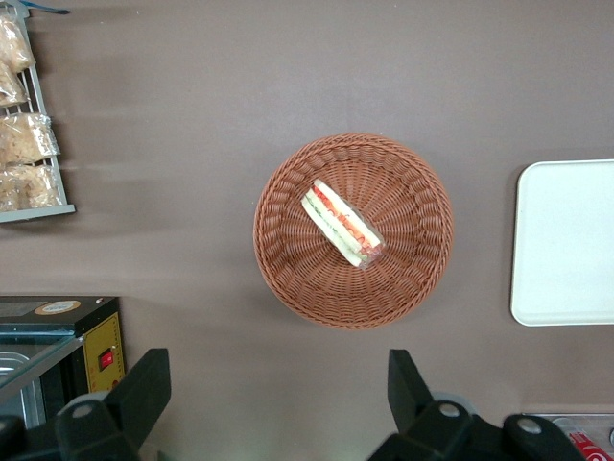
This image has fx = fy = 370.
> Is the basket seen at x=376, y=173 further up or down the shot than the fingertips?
In the shot, the basket seen at x=376, y=173 appears further up.
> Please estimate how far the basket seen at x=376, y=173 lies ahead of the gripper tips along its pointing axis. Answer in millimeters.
425mm in the pointing direction.
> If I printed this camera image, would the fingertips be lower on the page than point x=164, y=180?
Yes.
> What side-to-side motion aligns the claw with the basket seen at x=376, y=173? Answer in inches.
Just about 5in to the right.
